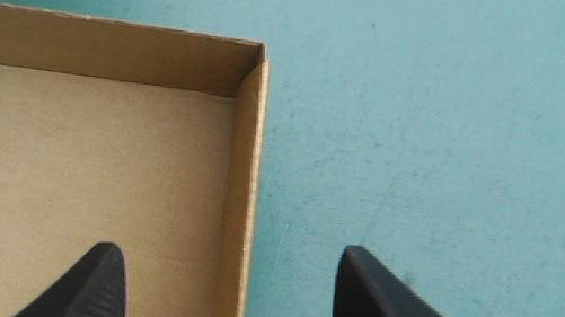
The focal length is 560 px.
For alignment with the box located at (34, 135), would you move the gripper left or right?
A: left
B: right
A
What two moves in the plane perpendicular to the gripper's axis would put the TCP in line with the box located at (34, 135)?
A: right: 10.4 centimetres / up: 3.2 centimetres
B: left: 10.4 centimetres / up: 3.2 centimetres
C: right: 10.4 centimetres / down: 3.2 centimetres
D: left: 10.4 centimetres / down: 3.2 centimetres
D
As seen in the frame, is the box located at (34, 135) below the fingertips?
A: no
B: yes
A
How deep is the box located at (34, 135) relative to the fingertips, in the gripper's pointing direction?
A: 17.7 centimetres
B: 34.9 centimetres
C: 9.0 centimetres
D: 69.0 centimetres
A
